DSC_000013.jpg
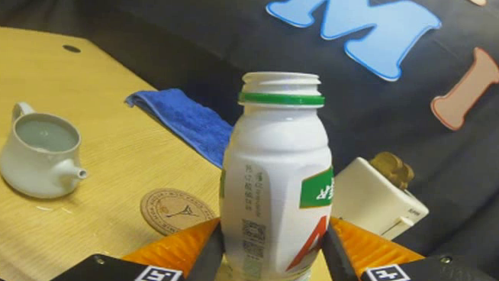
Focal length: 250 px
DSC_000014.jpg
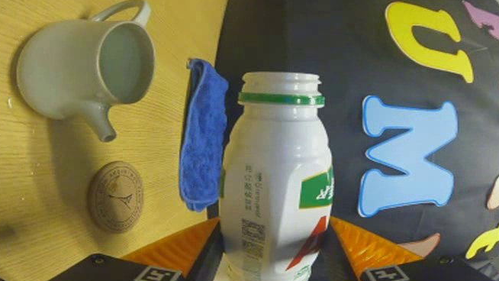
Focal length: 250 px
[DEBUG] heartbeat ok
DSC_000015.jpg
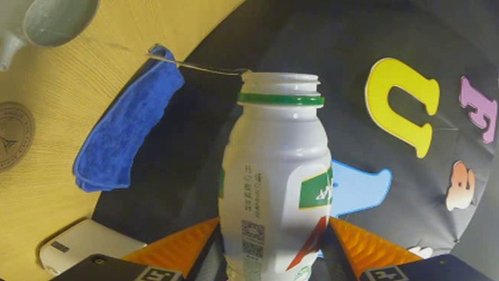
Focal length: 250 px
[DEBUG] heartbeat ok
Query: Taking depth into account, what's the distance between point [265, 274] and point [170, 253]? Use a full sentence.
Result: Measured in 3D, the distance from point [265, 274] to point [170, 253] is 5.2 centimeters.
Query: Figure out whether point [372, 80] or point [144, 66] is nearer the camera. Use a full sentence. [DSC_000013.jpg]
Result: Between point [144, 66] and point [372, 80], the lens is nearest to point [372, 80].
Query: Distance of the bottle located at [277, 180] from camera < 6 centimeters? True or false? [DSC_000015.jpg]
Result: false
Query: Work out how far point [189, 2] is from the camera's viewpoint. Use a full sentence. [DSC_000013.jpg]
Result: Point [189, 2] lies at roughly 50.2 centimeters from the camera.
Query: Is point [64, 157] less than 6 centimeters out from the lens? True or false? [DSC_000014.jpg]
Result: false
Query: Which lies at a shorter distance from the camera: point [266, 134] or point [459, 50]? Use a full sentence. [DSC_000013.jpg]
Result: Between point [266, 134] and point [459, 50], the one more in the foreground is point [266, 134].
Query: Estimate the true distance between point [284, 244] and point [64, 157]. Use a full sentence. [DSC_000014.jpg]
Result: The distance of point [284, 244] from point [64, 157] is about 16.5 centimeters.
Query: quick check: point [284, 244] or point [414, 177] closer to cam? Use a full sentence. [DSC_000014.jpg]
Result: When point [284, 244] and point [414, 177] are compared by distance to the camera, the closer is point [284, 244].
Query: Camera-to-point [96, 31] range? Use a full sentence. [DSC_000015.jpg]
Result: Seen from the camera, point [96, 31] lies at a depth of 21.7 centimeters.
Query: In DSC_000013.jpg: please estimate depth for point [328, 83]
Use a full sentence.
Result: The estimated depth of point [328, 83] from the camera is 49.6 centimeters.
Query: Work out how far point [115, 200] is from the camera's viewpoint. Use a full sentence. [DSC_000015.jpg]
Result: In camera coordinates, point [115, 200] has a depth of 49.3 centimeters.
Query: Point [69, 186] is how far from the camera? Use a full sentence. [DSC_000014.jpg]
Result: The distance from the camera to point [69, 186] comes out to 15.2 centimeters.
